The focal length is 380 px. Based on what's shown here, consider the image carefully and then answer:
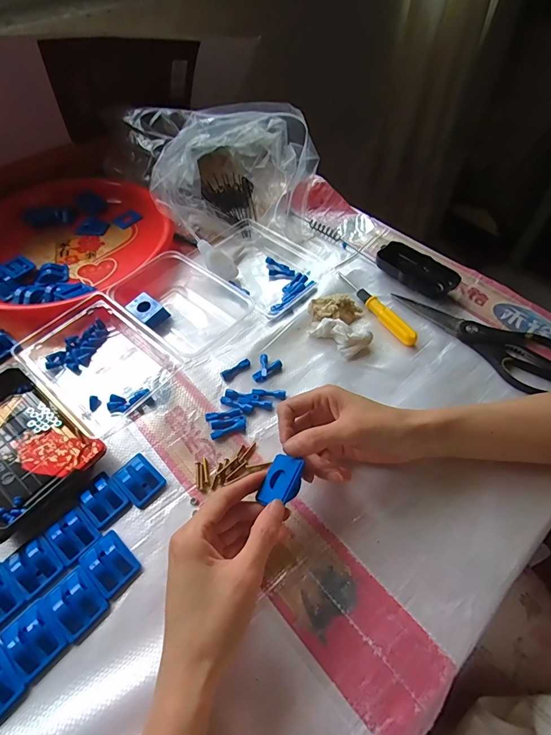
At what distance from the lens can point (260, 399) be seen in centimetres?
41.1

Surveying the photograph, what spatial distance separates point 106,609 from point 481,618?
0.29m

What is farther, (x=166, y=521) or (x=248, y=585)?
(x=166, y=521)

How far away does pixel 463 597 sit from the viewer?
304mm

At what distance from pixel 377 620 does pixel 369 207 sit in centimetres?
172.0

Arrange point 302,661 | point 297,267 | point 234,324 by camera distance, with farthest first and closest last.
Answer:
point 297,267, point 234,324, point 302,661

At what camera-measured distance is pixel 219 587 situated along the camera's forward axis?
248mm

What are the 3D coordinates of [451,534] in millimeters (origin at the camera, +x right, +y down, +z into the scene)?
(152, 143, 327)

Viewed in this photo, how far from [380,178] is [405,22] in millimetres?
536

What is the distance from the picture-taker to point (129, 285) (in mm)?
501

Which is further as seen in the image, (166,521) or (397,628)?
(166,521)

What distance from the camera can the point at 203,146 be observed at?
1.787 ft

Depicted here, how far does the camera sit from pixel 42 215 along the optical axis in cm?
61.0

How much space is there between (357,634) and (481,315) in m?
0.39

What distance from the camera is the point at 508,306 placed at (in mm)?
496

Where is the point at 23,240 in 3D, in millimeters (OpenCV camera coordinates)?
(-383, -194, 579)

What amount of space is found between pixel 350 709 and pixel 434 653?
7.3cm

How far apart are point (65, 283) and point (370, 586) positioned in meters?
0.51

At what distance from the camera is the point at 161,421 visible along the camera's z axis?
40.3cm

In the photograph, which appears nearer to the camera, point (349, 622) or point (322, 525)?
point (349, 622)

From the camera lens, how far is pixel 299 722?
0.859 feet

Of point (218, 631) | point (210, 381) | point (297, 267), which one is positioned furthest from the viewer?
point (297, 267)

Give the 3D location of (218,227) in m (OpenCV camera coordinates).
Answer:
(-0.088, -0.214, 0.581)
